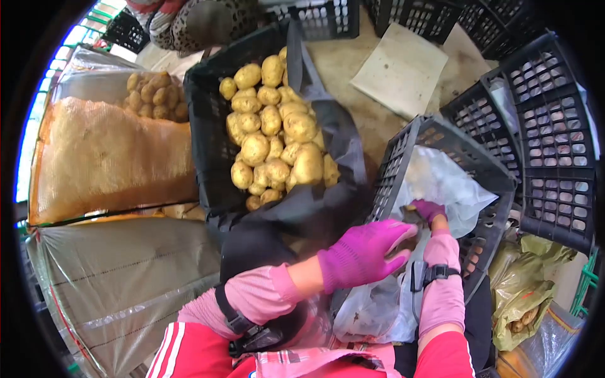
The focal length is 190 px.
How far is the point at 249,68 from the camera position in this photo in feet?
1.47

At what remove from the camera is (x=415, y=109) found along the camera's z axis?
528 mm

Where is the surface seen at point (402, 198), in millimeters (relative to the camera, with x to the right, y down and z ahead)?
(235, -14, 461)

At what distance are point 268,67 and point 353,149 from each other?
0.38 meters

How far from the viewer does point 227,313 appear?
23.3 centimetres

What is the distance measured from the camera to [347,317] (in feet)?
1.19

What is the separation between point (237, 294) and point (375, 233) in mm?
212

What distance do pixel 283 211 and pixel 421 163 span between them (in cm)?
36.5

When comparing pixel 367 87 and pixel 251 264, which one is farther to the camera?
pixel 367 87

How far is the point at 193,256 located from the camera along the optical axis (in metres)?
0.38

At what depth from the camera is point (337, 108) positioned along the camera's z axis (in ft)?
1.11

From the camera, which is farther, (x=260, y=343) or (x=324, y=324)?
(x=324, y=324)

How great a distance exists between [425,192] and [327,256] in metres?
0.34

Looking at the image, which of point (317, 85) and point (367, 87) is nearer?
point (317, 85)

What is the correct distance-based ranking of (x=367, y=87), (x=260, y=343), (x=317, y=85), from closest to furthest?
(x=260, y=343) → (x=317, y=85) → (x=367, y=87)

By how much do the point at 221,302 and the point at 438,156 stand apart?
0.56m

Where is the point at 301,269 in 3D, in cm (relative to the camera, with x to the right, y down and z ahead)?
(-1.3, 8.9, 25.4)

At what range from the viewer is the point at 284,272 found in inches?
10.02

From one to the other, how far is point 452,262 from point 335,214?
276mm

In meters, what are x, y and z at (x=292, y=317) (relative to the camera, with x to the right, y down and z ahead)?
(-0.058, 0.354, 0.527)

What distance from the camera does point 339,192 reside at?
33.9 centimetres

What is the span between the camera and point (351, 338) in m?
0.38

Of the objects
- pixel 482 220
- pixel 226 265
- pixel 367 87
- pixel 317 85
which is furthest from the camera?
pixel 367 87
